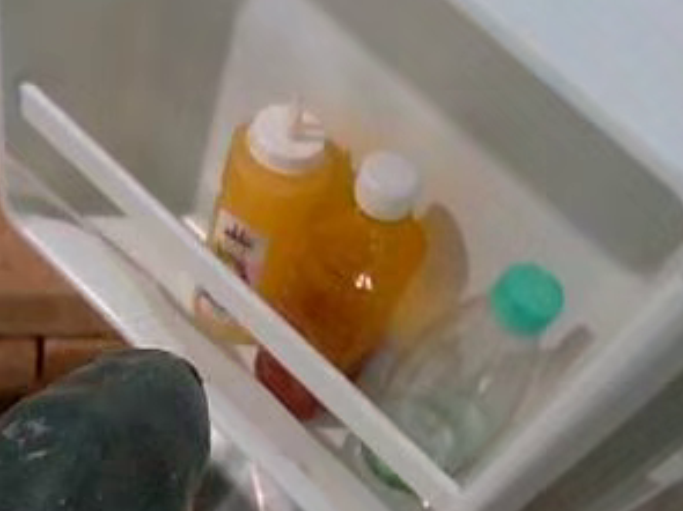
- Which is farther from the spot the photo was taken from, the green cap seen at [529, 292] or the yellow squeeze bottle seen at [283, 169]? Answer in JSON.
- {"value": "yellow squeeze bottle"}
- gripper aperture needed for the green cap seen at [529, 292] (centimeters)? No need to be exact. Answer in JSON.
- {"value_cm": 3}
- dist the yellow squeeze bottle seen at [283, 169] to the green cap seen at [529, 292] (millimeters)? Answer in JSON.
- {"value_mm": 148}
